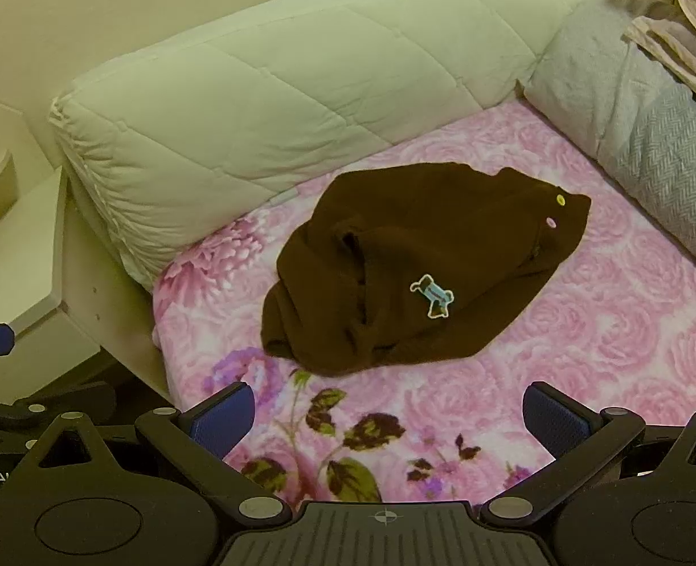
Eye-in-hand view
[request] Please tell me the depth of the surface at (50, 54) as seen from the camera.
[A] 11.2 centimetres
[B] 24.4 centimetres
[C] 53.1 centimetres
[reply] C
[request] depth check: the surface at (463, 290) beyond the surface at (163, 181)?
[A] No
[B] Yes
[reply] A
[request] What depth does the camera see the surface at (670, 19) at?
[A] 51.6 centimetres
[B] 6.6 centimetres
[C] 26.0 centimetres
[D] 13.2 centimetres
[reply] A
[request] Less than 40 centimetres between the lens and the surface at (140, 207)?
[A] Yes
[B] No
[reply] B
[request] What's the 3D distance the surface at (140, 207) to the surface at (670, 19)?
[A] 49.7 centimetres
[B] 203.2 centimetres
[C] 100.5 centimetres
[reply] C
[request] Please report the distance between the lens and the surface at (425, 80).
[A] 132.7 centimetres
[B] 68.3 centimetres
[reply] B
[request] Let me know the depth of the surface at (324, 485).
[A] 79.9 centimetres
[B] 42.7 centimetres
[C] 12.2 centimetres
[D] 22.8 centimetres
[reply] B
